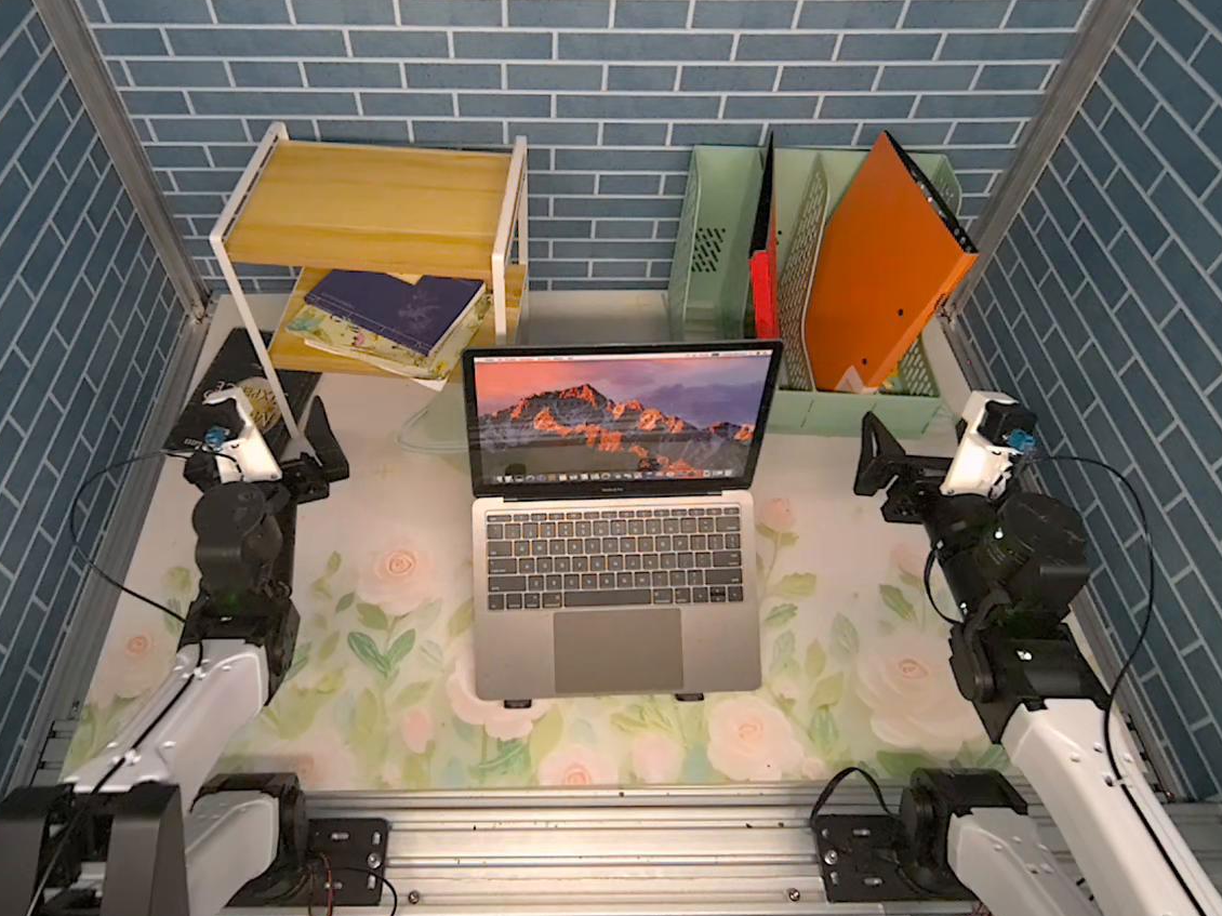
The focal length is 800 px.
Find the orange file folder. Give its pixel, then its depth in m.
(902, 267), 0.863 m
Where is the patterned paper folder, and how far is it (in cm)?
(812, 207), 106.0 cm
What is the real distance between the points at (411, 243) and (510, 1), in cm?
32.4
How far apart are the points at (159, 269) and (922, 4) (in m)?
1.077
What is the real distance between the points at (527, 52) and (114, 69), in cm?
50.8
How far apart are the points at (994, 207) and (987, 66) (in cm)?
21.8
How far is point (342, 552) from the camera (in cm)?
95.8
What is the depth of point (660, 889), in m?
0.740
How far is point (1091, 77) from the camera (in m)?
0.962
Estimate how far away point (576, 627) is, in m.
0.851
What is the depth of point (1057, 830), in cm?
52.0
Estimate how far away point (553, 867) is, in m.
0.755
